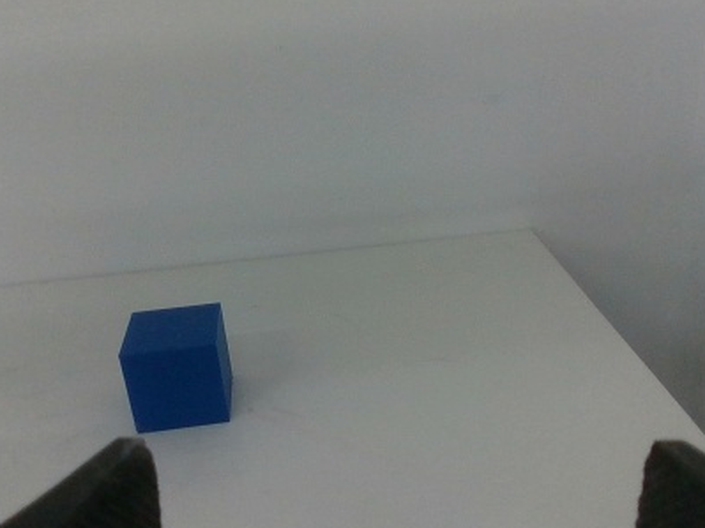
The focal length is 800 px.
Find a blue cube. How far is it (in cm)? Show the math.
Location: (177, 368)
Edges: (168, 309), (183, 428)
Span in pixels = √((183 − 168)² + (428 − 309)²) = 120 px
Physical span ≈ 6.9 cm
Distance from the camera = focal length × physical span ÷ span in pixels = 800 × 6.9 ÷ 120 = 46.0 cm
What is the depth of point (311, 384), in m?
0.485
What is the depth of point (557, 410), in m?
0.443
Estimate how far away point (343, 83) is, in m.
0.615
